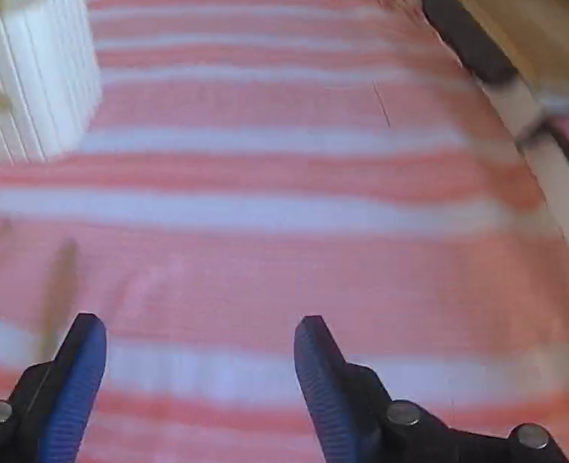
* **viewer distance to pixel column 48, row 426 (millimeters):** 69
* **pixel column 383, row 109 camera depth (millimeters):** 381
* **pixel column 216, row 284 vs pixel column 317, row 4 nearer camera:** pixel column 216, row 284
* **distance camera to pixel column 269, row 74 (millimeters):** 423
* **depth at pixel column 245, row 291 (millimeters):** 252
* **pixel column 386, row 205 z-depth (millimeters):** 301
